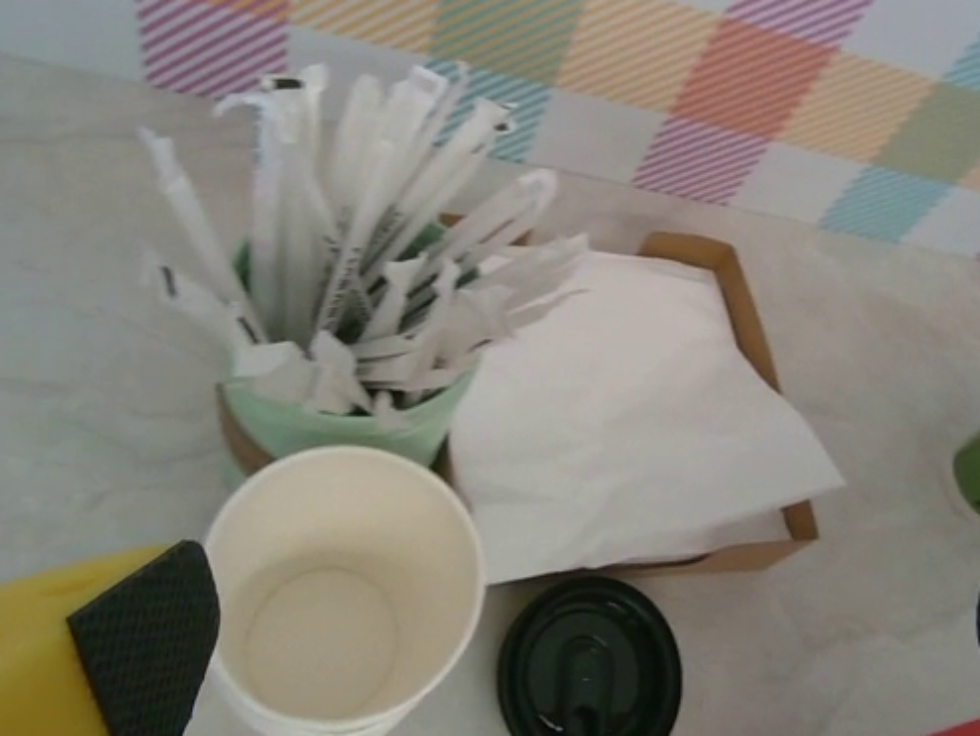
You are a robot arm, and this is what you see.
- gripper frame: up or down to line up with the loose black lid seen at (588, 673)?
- down
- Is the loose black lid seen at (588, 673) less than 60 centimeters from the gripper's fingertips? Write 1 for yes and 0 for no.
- 1
